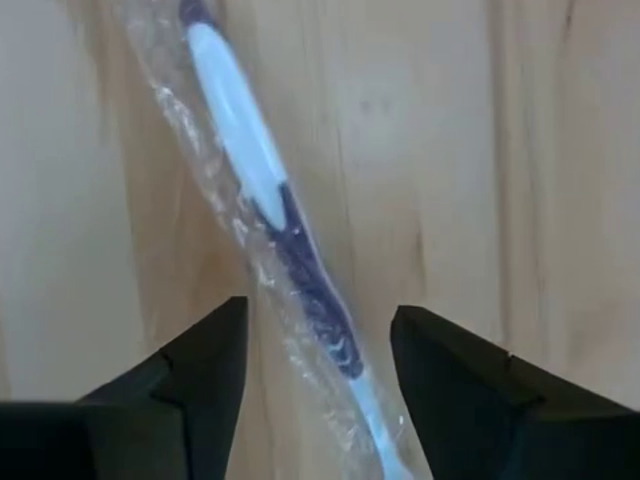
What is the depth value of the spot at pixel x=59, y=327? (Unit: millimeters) 126 millimeters
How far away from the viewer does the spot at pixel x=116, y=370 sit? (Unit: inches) 5.1 inches
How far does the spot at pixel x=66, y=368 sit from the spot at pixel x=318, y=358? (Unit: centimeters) 7.9 centimeters
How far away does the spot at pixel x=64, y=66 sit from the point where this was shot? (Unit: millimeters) 121 millimeters
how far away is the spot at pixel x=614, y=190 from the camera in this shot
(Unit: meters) 0.141 meters
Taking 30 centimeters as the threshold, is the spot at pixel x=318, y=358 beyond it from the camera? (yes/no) No
